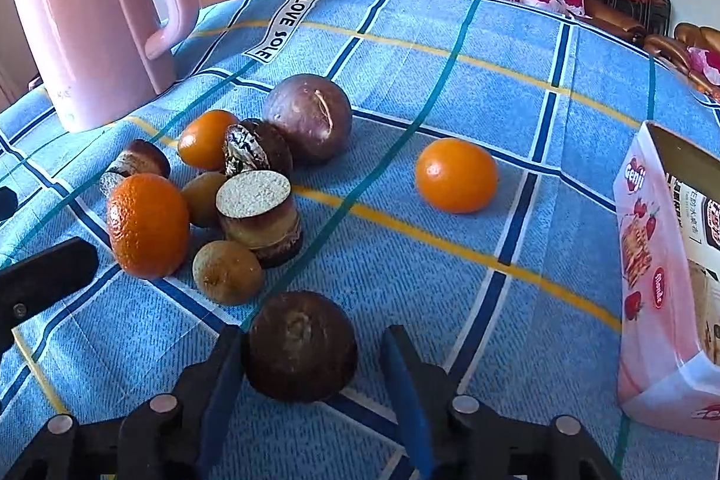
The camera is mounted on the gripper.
For a 0.02 meters opening, is the dark fruit narrow enough? Format: JSON
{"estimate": false}
What's the distance to the dark fruit from the camera position? (Unit: m) Format: JSON
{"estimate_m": 0.10}
